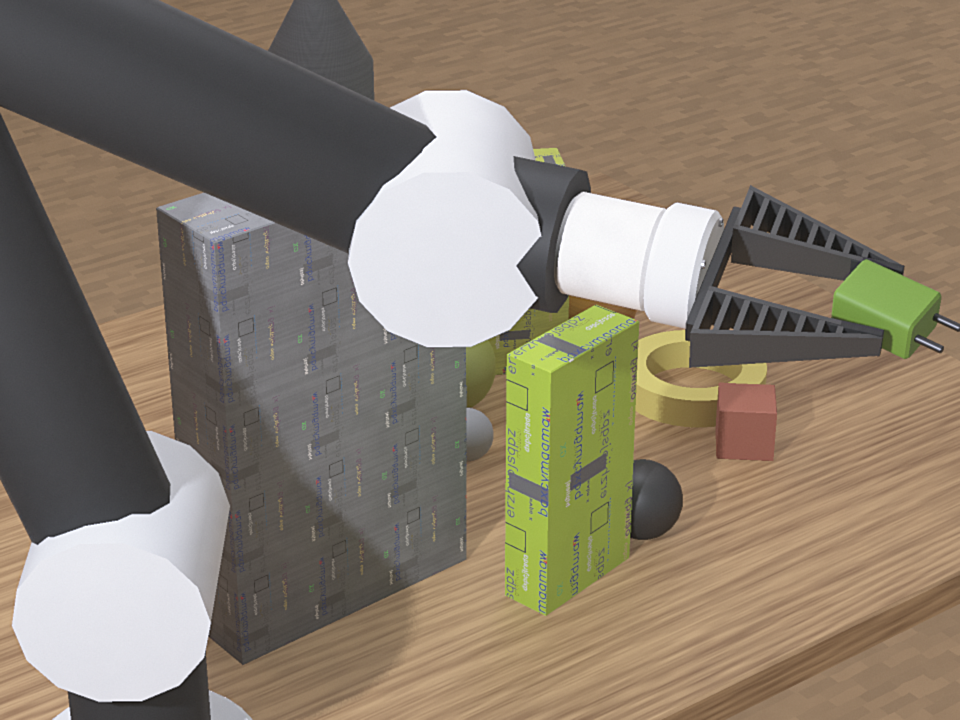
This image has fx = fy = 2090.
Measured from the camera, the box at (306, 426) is 1.30 m away.
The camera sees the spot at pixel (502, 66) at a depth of 4.51 m.
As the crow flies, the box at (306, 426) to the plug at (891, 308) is 0.40 m.
